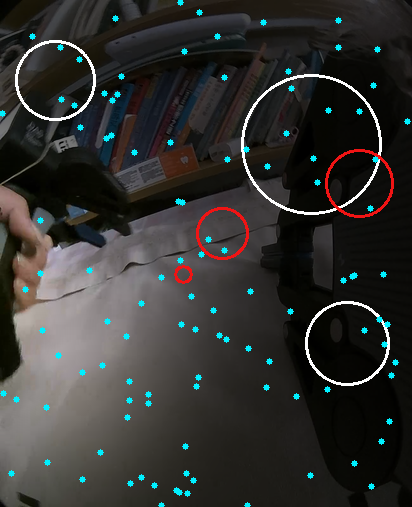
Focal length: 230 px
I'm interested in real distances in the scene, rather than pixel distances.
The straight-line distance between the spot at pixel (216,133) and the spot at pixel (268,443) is 428 millimeters.
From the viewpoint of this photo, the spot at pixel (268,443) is 73 millimeters away.
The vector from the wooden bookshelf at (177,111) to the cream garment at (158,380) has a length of 396 millimeters.
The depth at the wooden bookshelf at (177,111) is 342 millimeters.
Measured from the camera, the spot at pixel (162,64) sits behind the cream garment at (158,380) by 169 millimeters.
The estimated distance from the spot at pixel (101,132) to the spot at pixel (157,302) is 361 millimeters.
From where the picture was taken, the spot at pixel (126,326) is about 158 millimeters away.
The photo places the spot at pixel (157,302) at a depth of 172 millimeters.
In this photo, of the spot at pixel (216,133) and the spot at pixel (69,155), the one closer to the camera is the spot at pixel (69,155).
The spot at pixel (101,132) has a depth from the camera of 352 millimeters.
